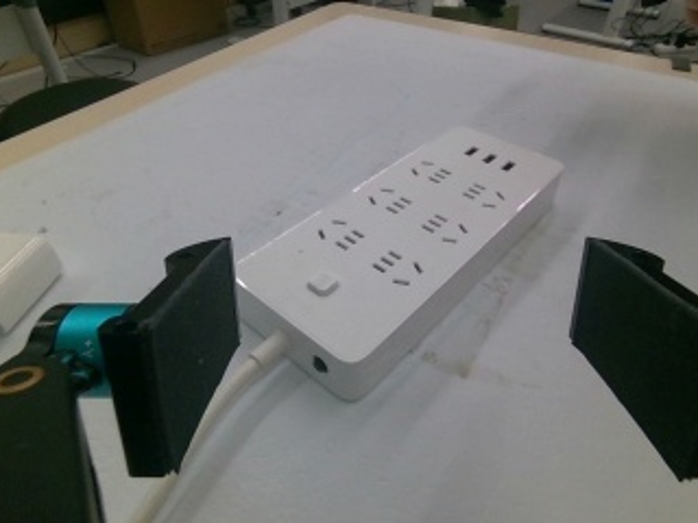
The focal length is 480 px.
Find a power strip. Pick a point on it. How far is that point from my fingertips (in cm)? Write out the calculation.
Where the fingertips would meet: pixel (404, 292), depth ≈ 11.4 cm
Power strip: pixel (358, 277), depth ≈ 23.2 cm
Ahead = object depth - fingertip depth = 23.2 - 11.4 = 11.8 cm
Right of the fingertips ≈ -1.2 cm
Down from the fingertips ≈ 0.0 cm
Total distance = √(ahead² + right² + down²) = √(11.8² + (-1.2)² + 0.0²) = 11.9 cm
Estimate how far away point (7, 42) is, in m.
1.524
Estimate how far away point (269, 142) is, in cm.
38.7
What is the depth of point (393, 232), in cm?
25.8
